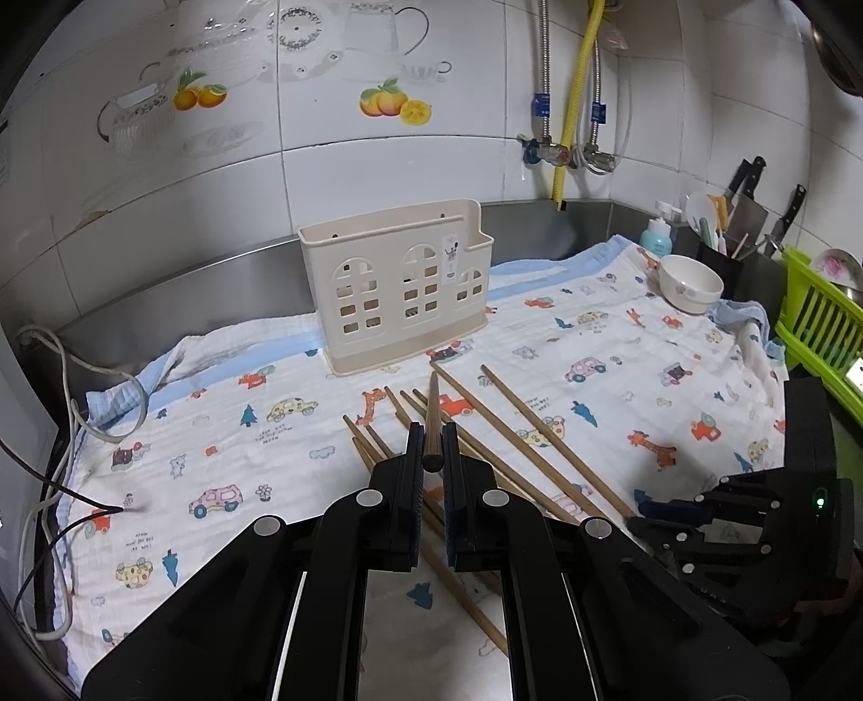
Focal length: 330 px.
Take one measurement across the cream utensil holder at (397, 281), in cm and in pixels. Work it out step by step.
Real size ≈ 15.5 cm
Opposite edges: (389, 209), (422, 351)
Apparent size = sqrt((422 - 389)^2 + (351 - 209)^2) = 146 px
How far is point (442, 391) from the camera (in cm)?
30.9
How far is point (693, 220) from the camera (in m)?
0.452
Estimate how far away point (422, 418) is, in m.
0.281
